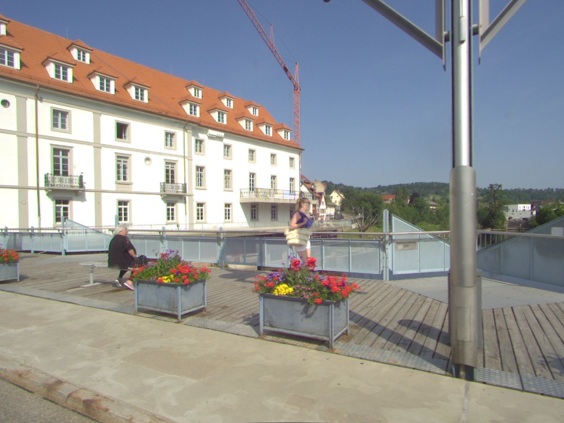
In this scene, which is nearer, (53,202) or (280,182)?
(53,202)

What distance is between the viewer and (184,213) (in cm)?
3378

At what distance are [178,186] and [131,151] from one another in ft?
17.0

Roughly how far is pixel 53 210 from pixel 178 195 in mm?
10400

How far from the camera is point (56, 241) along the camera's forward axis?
13743mm

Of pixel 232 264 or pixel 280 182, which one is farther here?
pixel 280 182

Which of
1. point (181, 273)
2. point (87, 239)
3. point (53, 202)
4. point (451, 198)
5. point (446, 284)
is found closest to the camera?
point (451, 198)

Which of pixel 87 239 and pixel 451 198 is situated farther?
pixel 87 239

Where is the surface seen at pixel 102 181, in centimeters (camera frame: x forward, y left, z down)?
(2807, 1438, -230)

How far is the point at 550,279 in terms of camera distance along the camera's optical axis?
622 cm

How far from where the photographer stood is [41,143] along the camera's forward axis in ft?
81.8

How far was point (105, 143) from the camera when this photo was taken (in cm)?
2830

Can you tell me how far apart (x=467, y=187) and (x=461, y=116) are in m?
0.58

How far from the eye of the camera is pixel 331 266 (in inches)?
314

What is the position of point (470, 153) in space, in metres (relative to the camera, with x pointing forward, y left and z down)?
(2.91, -1.60, -0.47)

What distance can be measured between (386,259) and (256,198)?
31.2 metres

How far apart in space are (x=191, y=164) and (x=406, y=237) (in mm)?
29851

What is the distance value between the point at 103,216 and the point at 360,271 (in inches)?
1023

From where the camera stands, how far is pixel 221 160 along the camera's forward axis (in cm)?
3790

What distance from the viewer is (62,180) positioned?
2594 centimetres

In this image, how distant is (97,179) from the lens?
91.0 feet

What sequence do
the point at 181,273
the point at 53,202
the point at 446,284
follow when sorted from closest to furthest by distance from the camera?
the point at 181,273 < the point at 446,284 < the point at 53,202

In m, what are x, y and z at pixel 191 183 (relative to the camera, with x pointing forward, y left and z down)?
(34.46, 8.90, -2.62)
